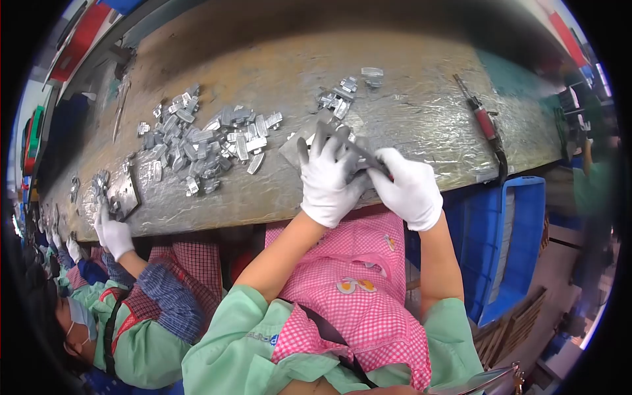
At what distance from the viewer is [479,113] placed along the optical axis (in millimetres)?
351

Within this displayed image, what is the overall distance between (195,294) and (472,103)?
0.94 m

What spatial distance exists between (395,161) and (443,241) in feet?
0.48

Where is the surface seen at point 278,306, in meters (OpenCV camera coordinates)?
(-0.054, 0.155, 0.239)

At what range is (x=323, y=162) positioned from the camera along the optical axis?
0.28 m

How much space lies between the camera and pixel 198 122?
0.38m

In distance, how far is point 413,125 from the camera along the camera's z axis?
374mm

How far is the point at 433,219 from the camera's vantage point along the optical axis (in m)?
0.24

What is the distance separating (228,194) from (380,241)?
1.118 feet

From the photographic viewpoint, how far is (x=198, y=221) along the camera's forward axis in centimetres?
39.0

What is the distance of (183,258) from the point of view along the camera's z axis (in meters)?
0.54

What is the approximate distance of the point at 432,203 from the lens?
0.779 ft

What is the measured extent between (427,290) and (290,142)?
37.3cm

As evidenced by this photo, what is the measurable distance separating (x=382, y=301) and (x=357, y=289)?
0.152 ft

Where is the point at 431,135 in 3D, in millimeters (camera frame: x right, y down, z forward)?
(244, -121, 374)

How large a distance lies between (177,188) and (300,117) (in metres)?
0.32

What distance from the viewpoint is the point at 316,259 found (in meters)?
0.41

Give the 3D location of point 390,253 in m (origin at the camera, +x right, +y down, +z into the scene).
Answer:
(0.156, 0.133, 0.405)
